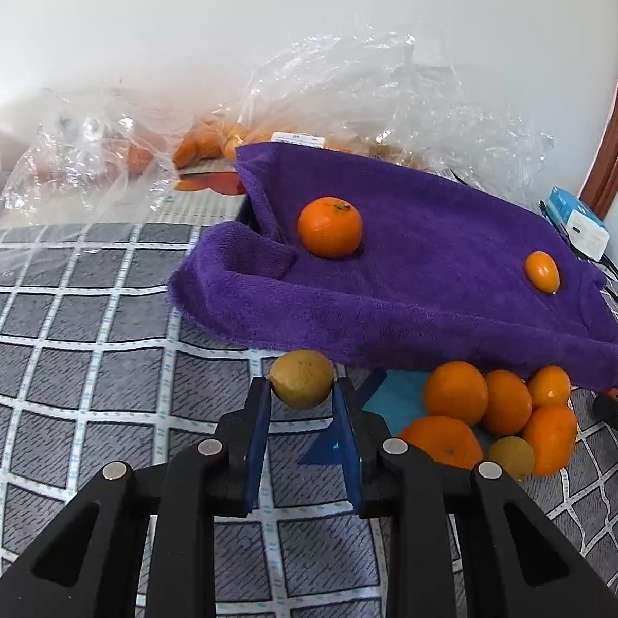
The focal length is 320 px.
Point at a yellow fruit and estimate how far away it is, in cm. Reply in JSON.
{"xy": [301, 377], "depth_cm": 11.3}
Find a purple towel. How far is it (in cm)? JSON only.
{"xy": [435, 286], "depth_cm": 20.6}
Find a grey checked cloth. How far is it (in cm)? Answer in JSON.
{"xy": [32, 377], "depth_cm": 11.7}
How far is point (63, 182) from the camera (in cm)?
19.4
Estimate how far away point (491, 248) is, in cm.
26.2
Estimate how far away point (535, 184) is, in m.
0.439
